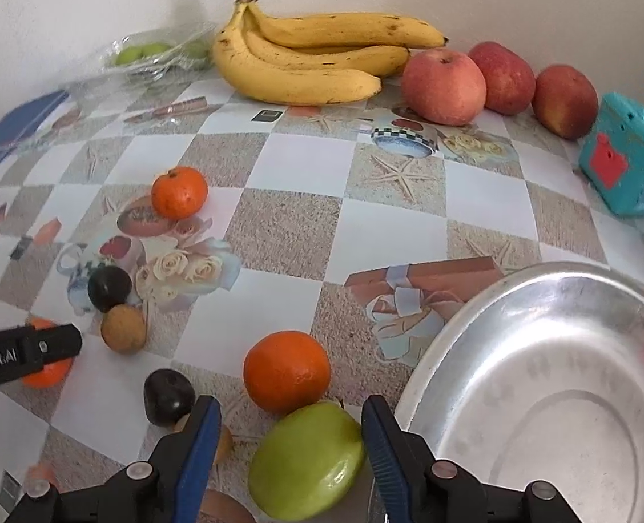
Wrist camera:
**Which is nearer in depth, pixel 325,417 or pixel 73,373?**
pixel 325,417

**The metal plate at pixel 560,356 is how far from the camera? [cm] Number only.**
15.3

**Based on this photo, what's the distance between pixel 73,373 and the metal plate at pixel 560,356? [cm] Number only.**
27.3

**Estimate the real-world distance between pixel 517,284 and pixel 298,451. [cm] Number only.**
11.8

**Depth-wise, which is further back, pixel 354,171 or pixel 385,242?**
pixel 354,171

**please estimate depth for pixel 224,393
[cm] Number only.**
15.1

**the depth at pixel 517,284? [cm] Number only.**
14.3

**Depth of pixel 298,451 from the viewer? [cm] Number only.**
10.4

